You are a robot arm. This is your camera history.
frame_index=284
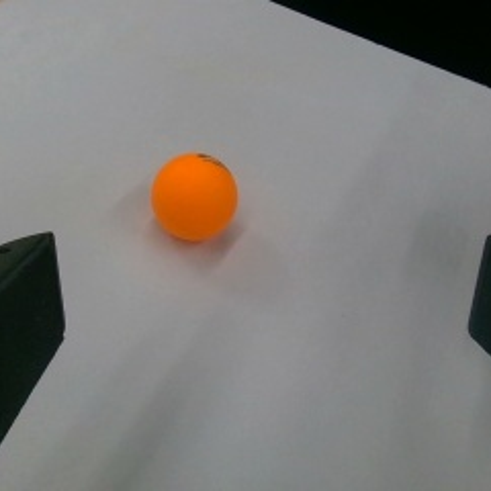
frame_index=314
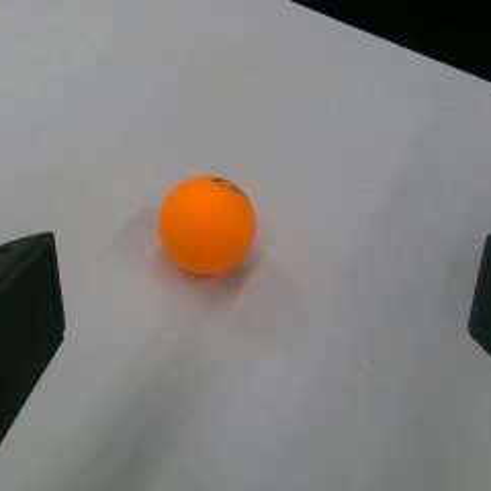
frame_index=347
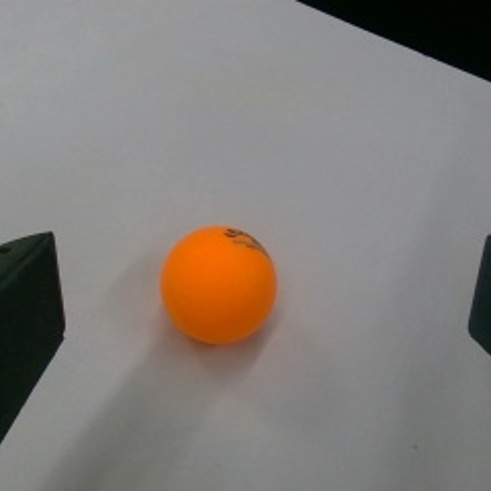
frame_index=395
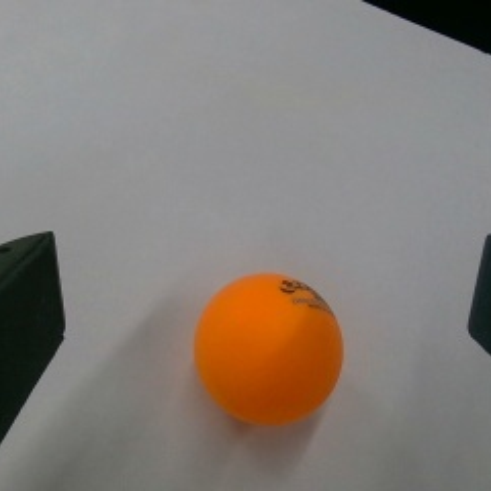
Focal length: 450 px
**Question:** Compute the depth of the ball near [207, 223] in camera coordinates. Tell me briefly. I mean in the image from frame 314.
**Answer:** Looks like 6.6 inches.

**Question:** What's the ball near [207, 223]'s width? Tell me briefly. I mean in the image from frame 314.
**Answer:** About 1.5 inches, judging by the image.

